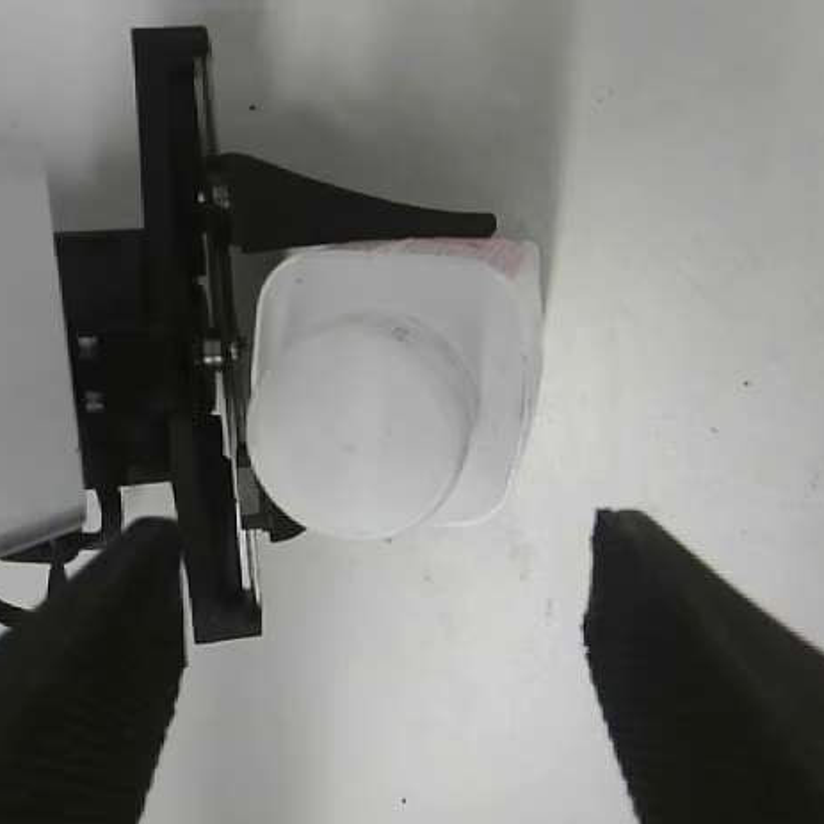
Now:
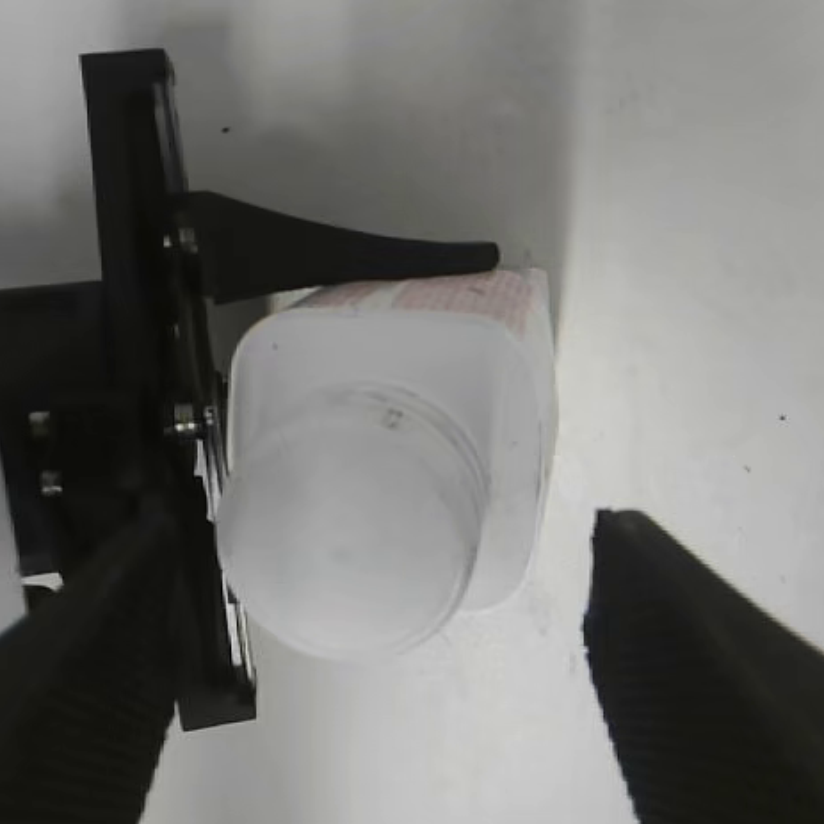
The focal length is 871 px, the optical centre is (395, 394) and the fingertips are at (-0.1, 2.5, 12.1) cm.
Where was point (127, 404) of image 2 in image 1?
[164, 335]
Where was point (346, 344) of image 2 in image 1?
[361, 279]
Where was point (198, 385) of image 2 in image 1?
[224, 325]
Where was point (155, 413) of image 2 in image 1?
[186, 347]
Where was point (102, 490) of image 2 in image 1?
[138, 413]
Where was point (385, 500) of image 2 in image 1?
[392, 400]
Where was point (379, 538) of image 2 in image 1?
[386, 432]
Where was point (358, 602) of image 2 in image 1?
[366, 486]
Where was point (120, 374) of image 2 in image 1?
[157, 309]
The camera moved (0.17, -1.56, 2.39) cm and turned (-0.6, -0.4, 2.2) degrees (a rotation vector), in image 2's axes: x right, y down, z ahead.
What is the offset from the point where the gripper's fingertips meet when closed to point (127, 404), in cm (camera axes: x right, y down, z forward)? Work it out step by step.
Match in image 1: (164, 335)
Lens distortion: small
Corrected for the turn = (164, 335) rotated by (0.6, 0.4, -2.2) degrees = (168, 335)
Shift in y = 335 - 404 = -69 px
Pixels from centre = 335 - 394 = -59 px
Depth = (focal length × move down - pixels from centre × move ahead) / shift = (871 × (-1.56) - (-59) × 2.39) / (-69) = (-1358.76 - (-141.01)) / (-69) = -1217.75 / (-69) = 17.6 cm
Right of the camera = (x - centre x) × depth / focal length = (127 - 395) × 17.6 / 871 = -5.4 cm
Down from the camera = (y - centre y) × depth / focal length = (404 - 394) × 17.6 / 871 = 0.2 cm
From the fingertips = (right, down, depth) - fingertips = (-5.4, 0.2, 17.6) - (-0.1, 2.5, 12.1) = (-5.3, -2.3, 5.5) cm
Would closing now pinch that exact spot? no
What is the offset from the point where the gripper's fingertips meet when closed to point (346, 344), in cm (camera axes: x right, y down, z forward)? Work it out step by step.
Match in image 1: (361, 279)
Lens distortion: small
Corrected for the turn = (361, 279) rotated by (0.6, 0.4, -2.2) degrees = (362, 271)
Shift in y = 271 - 344 = -73 px
Pixels from centre = 271 - 394 = -123 px
Depth = (focal length × move down - pixels from centre × move ahead) / shift = (871 × (-1.56) - (-123) × 2.39) / (-73) = (-1358.76 - (-293.97)) / (-73) = -1064.79 / (-73) = 14.6 cm
Right of the camera = (x - centre x) × depth / focal length = (346 - 395) × 14.6 / 871 = -0.8 cm
Down from the camera = (y - centre y) × depth / focal length = (344 - 394) × 14.6 / 871 = -0.8 cm
From the fingertips = (right, down, depth) - fingertips = (-0.8, -0.8, 14.6) - (-0.1, 2.5, 12.1) = (-0.7, -3.3, 2.5) cm
Would closing now pinch that exact spot? no
